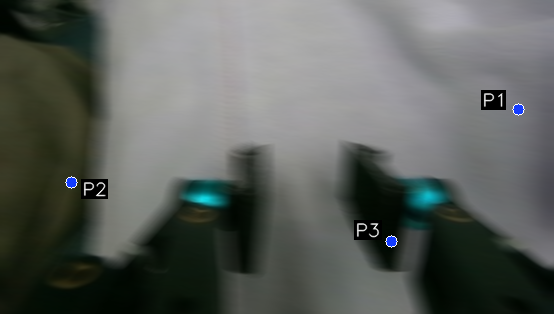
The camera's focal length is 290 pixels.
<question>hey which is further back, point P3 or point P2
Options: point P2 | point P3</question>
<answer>point P2</answer>
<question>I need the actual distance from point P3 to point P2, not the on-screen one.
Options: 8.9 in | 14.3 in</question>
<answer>8.9 in</answer>
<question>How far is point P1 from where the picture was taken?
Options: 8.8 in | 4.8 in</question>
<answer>4.8 in</answer>
